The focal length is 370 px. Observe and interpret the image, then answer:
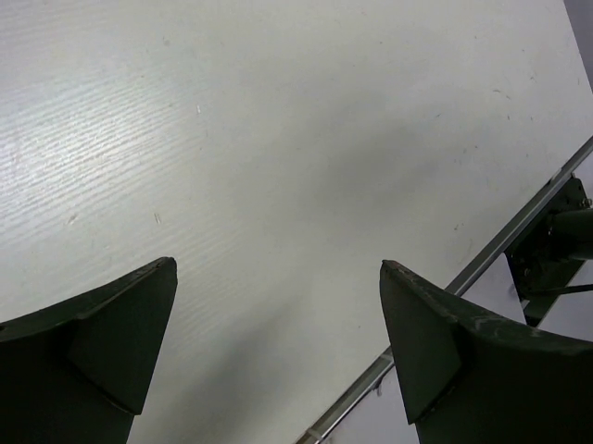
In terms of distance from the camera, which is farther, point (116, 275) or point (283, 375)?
point (283, 375)

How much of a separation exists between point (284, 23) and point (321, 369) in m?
0.28

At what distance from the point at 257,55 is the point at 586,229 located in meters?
0.41

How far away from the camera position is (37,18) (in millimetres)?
214

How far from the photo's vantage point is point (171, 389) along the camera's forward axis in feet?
0.79

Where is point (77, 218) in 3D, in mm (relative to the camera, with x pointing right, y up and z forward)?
(-129, 4, 219)

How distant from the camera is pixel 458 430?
0.260 ft

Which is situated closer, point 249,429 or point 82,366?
point 82,366

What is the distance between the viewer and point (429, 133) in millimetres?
370

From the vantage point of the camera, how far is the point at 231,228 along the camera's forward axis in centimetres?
26.5

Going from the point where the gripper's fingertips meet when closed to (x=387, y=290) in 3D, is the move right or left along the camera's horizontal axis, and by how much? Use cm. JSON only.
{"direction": "right", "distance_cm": 4.2}

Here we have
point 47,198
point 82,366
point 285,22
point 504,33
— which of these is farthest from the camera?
point 504,33

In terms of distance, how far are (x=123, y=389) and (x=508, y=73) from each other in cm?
52.2

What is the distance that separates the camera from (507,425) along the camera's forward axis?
0.06 m

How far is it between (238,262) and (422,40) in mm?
299

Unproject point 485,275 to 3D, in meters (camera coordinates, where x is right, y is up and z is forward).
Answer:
(0.216, -0.055, 0.397)

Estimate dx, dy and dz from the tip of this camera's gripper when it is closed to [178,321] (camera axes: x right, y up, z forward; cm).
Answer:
(-7.0, -4.8, 9.6)

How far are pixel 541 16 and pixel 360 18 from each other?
0.33 metres

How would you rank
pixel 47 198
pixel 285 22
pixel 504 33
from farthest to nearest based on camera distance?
pixel 504 33 → pixel 285 22 → pixel 47 198

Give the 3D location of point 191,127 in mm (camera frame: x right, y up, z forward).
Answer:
(-69, 69, 255)

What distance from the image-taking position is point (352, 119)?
1.061 ft

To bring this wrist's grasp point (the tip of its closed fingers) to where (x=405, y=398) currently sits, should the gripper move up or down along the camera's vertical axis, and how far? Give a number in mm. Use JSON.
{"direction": "down", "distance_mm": 39}

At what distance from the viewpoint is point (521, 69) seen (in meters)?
0.46

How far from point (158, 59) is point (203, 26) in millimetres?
44

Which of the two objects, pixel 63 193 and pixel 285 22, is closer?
pixel 63 193

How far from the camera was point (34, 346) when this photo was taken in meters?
0.07

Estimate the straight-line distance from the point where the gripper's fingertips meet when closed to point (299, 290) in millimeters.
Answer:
146
